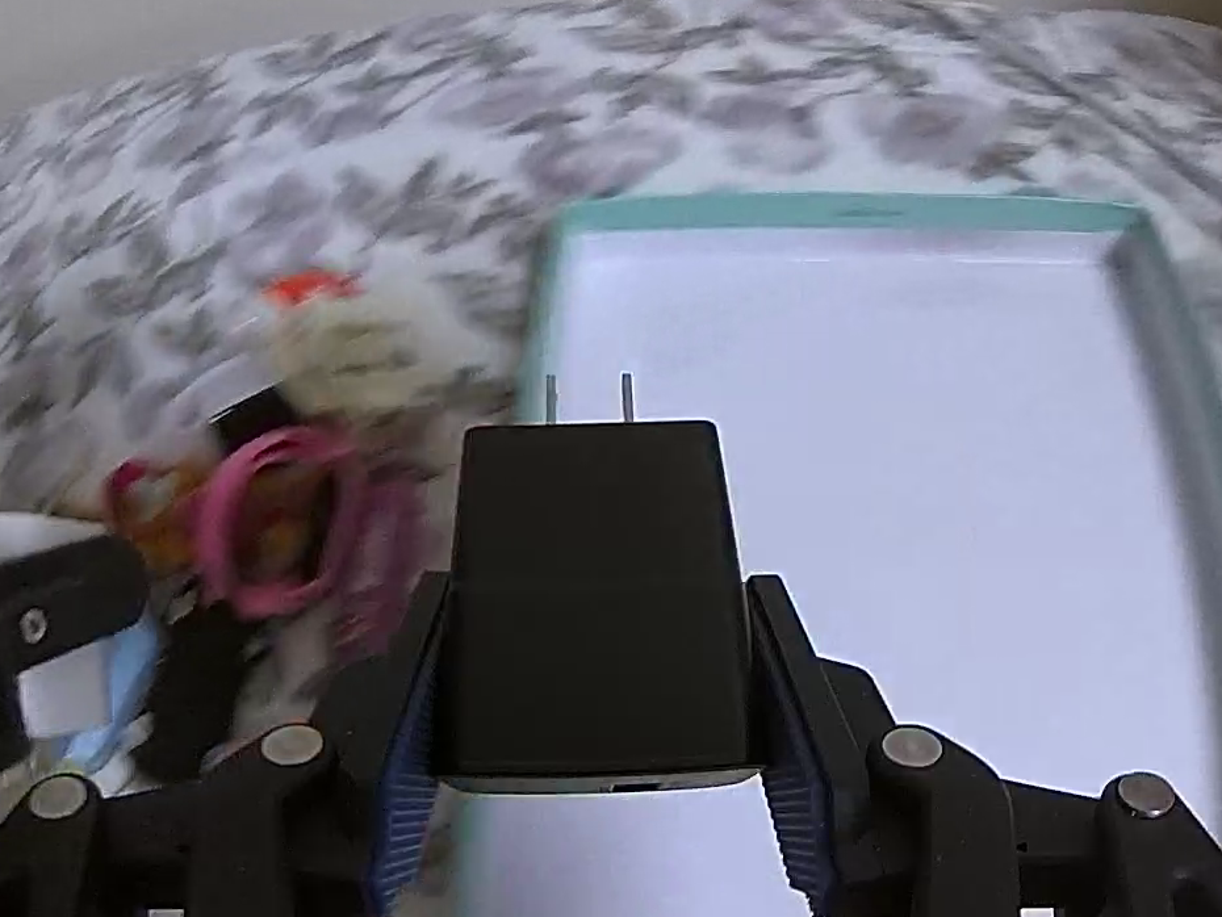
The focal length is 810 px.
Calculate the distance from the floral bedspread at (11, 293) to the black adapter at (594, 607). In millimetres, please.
About 457 mm, straight-line.
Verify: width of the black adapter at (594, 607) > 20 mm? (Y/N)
Y
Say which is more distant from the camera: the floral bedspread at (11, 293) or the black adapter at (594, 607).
The floral bedspread sits farther back.
